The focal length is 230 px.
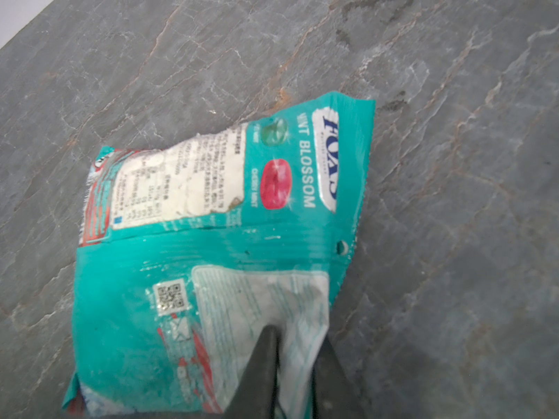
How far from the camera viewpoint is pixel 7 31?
294 mm

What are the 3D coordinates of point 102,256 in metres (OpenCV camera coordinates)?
(-0.076, 0.019, 0.105)

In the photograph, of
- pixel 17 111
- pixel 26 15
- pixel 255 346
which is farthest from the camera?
pixel 26 15

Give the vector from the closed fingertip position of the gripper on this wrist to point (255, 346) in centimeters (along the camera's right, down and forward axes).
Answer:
(-1.1, -0.6, -1.4)

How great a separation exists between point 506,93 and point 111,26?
31.3 centimetres

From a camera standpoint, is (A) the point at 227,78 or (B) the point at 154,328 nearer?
(B) the point at 154,328

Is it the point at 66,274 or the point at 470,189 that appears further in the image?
the point at 66,274

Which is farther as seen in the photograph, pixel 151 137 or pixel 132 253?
pixel 151 137

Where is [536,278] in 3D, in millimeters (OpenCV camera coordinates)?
(101, 26, 89)

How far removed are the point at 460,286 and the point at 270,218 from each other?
0.275 feet

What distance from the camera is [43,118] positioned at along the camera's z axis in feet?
0.734

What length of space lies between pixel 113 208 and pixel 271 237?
7.4 centimetres

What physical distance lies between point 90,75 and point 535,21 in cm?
31.7

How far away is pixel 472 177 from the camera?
0.104 metres

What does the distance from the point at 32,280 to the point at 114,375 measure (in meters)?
0.130

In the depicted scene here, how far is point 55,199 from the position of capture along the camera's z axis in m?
0.190

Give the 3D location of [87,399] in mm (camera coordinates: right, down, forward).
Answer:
(-84, 78, 108)

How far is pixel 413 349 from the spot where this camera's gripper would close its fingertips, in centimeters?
5.3

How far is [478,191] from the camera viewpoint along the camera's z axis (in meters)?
0.102

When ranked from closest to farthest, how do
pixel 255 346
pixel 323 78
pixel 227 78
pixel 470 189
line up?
pixel 255 346
pixel 470 189
pixel 323 78
pixel 227 78

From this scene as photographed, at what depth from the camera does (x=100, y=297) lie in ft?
0.341

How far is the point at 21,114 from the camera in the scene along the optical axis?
23.7 cm

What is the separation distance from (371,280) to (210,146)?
0.090 m

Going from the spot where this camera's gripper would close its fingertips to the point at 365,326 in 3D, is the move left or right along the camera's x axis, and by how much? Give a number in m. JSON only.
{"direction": "right", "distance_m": 0.035}

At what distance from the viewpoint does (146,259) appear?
0.098 meters

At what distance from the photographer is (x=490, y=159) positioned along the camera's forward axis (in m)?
0.103

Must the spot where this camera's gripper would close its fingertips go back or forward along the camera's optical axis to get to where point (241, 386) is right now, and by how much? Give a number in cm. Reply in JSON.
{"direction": "back", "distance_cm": 2.9}
